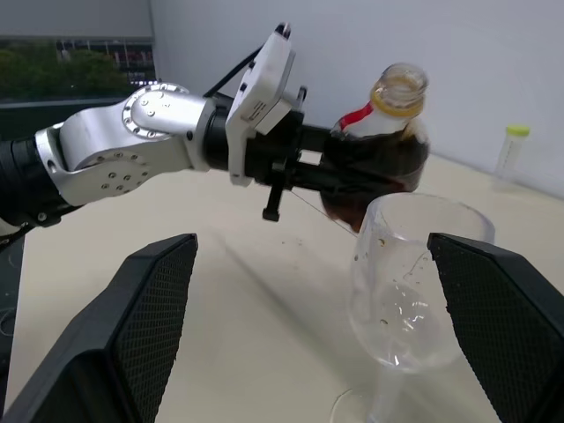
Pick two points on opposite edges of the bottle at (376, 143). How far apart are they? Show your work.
Physical span ~ 6.9 cm
Opposite edges: (345, 115), (418, 181)
Span in the image = sqrt((418 - 345)**2 + (181 - 115)**2) = 98 px
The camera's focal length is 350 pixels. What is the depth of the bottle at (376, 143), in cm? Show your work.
Distance from the camera = focal length * physical span / span in the image = 350 * 6.9 / 98 = 24.6 cm
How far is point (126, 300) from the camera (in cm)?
6.4
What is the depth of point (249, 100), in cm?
19.8
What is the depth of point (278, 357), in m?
0.302
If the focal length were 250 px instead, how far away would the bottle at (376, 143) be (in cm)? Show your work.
Distance from the camera = focal length * physical span / span in the image = 250 * 6.9 / 98 = 17.6 cm
